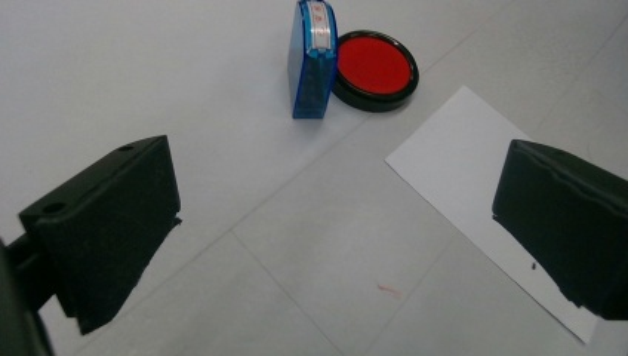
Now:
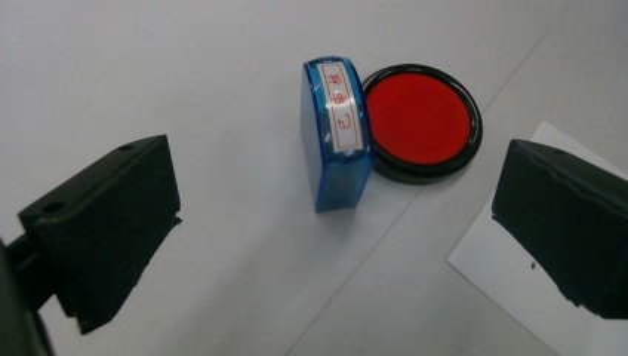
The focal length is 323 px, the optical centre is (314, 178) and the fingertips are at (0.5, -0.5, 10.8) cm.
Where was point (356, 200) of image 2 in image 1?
[322, 112]
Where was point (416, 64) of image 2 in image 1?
[375, 31]
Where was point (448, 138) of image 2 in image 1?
[393, 80]
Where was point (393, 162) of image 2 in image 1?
[352, 88]
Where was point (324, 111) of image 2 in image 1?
[309, 33]
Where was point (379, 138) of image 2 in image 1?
[344, 73]
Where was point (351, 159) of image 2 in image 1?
[322, 55]
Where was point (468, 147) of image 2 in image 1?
[407, 88]
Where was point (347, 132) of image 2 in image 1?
[322, 39]
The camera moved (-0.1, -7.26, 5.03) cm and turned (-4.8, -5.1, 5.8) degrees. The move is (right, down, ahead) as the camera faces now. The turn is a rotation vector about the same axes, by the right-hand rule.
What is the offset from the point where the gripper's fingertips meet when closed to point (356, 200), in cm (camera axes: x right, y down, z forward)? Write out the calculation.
Same point in image 1: (322, 112)
Lens distortion: small
Without the rotation = (322, 112) rotated by (4.8, 5.1, -5.8) degrees = (343, 81)
Disparity in y = 81 − 200 = -119 px
Pixels from centre = 81 − 178 = -97 px
Depth = (focal length × move down − pixels from centre × move ahead) / disparity = (323 × (-7.26) − (-97) × 5.03) / (-119) = (-2344.98 − (-487.91)) / (-119) = -1857.07 / (-119) = 15.6 cm
Right of the camera = (x − centre x) × depth / focal length = (356 − 314) × 15.6 / 323 = 2.0 cm
Down from the camera = (y − centre y) × depth / focal length = (200 − 178) × 15.6 / 323 = 1.1 cm
From the fingertips = (right, down, depth) − fingertips = (2.0, 1.1, 15.6) − (0.5, -0.5, 10.8) = (1.5, 1.6, 4.8) cm
Between the fingers? no
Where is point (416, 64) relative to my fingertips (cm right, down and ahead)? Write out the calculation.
Same point in image 1: (375, 31)
Lens distortion: small
Without the rotation = (375, 31) rotated by (4.8, 5.1, -5.8) degrees = (391, -14)
Disparity in y = -14 − 64 = -78 px
Pixels from centre = -14 − 178 = -192 px
Depth = (focal length × move down − pixels from centre × move ahead) / disparity = (323 × (-7.26) − (-192) × 5.03) / (-78) = (-2344.98 − (-965.76)) / (-78) = -1379.22 / (-78) = 17.7 cm
Right of the camera = (x − centre x) × depth / focal length = (416 − 314) × 17.7 / 323 = 5.6 cm
Down from the camera = (y − centre y) × depth / focal length = (64 − 178) × 17.7 / 323 = -6.2 cm
From the fingertips = (right, down, depth) − fingertips = (5.6, -6.2, 17.7) − (0.5, -0.5, 10.8) = (5.1, -5.7, 6.9) cm
Between the fingers? no
